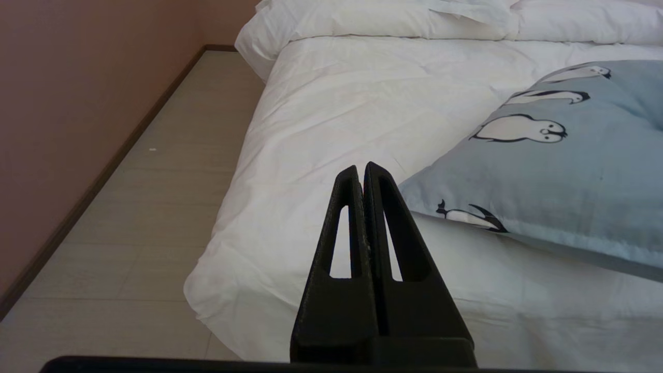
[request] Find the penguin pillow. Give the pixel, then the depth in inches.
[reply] (569, 166), 13.9 inches
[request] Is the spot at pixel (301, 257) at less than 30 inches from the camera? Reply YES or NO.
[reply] YES.
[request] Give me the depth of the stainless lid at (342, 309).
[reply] Stainless lid not found.
